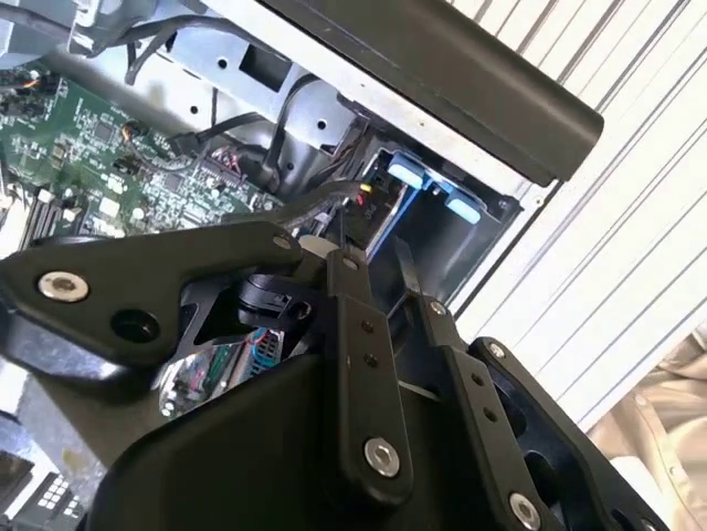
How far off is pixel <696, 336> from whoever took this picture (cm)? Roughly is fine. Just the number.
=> 66
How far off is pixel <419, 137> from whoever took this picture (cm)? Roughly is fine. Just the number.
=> 18
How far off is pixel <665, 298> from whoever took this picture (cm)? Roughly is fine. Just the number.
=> 39
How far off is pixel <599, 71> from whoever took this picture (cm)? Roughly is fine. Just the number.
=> 32
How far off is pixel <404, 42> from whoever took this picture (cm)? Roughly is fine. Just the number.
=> 16
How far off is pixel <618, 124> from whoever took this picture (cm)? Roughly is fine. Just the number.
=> 34
